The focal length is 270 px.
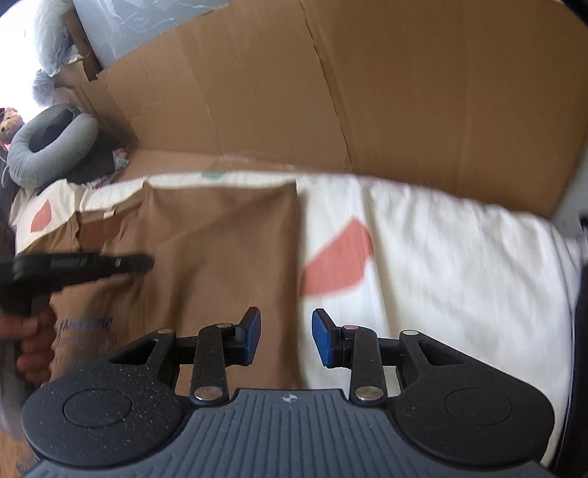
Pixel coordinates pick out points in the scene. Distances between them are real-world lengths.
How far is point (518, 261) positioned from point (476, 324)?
2.60 inches

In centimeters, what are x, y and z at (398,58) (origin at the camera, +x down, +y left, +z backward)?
(-13.9, -7.5, -14.9)

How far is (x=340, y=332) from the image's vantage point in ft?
0.32

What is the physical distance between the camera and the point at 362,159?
0.865ft

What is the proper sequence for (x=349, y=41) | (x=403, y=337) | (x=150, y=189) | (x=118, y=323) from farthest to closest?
(x=150, y=189)
(x=118, y=323)
(x=349, y=41)
(x=403, y=337)

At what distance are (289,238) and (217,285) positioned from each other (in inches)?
2.75

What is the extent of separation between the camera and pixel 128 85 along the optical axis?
1.150 ft

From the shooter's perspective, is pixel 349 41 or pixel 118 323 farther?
pixel 118 323

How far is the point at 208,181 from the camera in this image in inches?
12.35

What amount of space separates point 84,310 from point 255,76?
0.32m

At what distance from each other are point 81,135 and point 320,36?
0.50 metres

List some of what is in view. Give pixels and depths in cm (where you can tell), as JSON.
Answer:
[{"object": "white sheet", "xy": [459, 264], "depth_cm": 17.7}, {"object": "grey neck pillow", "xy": [48, 143]}]

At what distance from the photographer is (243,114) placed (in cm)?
29.5

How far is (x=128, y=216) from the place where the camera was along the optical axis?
11.99 inches

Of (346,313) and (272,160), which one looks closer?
(346,313)

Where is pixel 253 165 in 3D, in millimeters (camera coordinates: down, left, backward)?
(-115, 54, -346)

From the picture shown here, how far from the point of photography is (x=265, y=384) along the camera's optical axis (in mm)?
156

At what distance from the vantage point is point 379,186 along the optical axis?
0.24m
